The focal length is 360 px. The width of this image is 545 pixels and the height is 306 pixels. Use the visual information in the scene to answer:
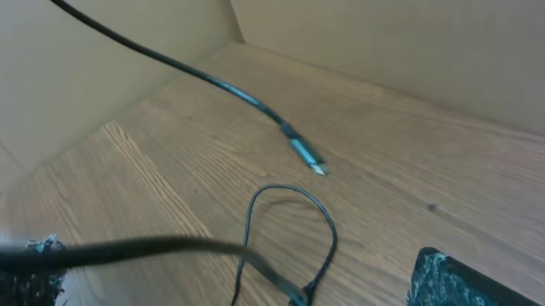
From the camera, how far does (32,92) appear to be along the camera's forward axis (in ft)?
2.351

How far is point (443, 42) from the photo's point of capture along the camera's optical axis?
0.483 metres

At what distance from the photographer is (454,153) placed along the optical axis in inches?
18.73

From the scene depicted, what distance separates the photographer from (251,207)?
50.9cm

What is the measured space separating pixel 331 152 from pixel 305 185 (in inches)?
2.71

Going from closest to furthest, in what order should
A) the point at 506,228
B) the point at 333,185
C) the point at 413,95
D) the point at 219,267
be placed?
the point at 506,228, the point at 219,267, the point at 333,185, the point at 413,95

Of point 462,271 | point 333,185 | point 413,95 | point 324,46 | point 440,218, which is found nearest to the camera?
point 462,271

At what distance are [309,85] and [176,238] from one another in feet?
1.232

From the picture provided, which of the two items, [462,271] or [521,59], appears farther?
[521,59]

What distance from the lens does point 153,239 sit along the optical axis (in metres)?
0.518

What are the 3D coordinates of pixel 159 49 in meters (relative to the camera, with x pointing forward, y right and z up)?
(0.853, -0.283, 0.258)

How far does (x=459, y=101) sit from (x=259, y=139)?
30.5cm

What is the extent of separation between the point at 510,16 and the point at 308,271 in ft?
1.182

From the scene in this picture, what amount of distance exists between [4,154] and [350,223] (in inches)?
29.33

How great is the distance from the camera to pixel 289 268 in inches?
16.75

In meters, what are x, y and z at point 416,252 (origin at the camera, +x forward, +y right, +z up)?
(0.398, 0.152, -0.107)

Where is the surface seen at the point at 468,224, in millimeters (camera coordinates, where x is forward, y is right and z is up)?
(404, 210, -77)

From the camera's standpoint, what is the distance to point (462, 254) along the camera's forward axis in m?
0.383

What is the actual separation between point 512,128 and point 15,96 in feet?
2.900

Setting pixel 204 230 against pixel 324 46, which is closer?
pixel 204 230

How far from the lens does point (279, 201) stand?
0.503 meters

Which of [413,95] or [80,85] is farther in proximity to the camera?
[80,85]

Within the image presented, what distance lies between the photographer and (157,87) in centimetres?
89.0
